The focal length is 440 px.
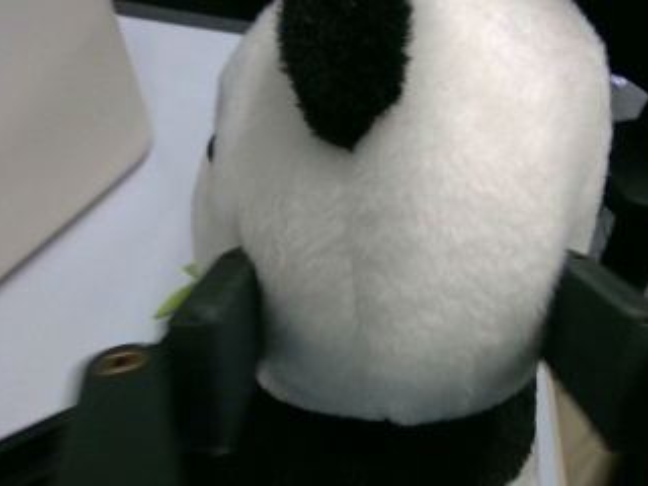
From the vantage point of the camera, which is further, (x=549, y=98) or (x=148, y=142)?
(x=148, y=142)

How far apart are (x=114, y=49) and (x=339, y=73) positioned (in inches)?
9.36

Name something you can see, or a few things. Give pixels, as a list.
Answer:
- small green scrap [173, 298]

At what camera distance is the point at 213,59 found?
0.402 meters

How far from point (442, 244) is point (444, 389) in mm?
40

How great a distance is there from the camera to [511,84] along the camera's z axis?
0.078 meters

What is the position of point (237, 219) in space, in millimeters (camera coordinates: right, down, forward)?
(-18, -5, 97)

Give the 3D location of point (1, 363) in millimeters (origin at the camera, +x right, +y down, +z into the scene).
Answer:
(-173, 65, 250)

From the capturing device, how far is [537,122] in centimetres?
7.7

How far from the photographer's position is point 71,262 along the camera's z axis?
11.24 inches

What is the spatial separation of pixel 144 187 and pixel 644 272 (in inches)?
18.35

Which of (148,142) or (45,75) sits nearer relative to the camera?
(45,75)

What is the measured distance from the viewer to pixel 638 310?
6.5cm

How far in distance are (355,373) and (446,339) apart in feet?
0.095

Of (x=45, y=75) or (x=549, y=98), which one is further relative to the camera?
(x=45, y=75)

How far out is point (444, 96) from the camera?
0.243 feet

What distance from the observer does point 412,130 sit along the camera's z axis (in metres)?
0.074

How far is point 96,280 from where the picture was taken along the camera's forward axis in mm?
279
